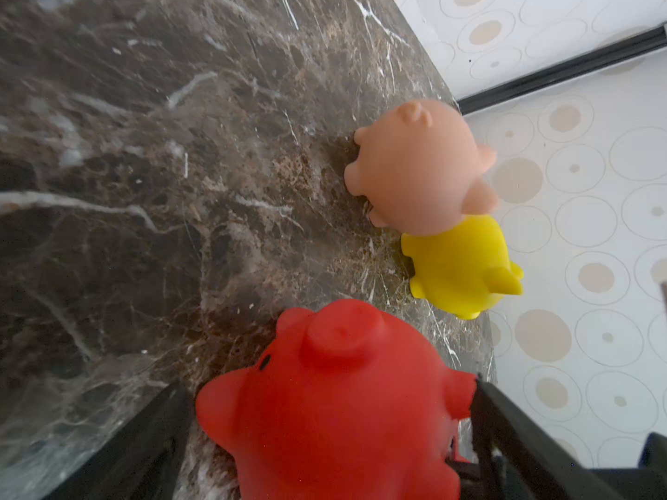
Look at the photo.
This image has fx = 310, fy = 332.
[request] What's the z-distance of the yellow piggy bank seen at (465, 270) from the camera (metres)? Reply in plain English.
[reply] Along the camera's viewing axis, the yellow piggy bank seen at (465, 270) is 0.316 metres out.
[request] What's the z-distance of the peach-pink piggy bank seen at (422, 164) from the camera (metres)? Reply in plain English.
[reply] Along the camera's viewing axis, the peach-pink piggy bank seen at (422, 164) is 0.242 metres out.
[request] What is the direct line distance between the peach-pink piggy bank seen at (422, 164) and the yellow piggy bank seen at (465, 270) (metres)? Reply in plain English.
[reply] The straight-line distance between the peach-pink piggy bank seen at (422, 164) and the yellow piggy bank seen at (465, 270) is 0.133 metres.
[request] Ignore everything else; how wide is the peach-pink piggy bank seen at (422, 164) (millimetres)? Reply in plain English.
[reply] The physical width of the peach-pink piggy bank seen at (422, 164) comes out to 110 millimetres.
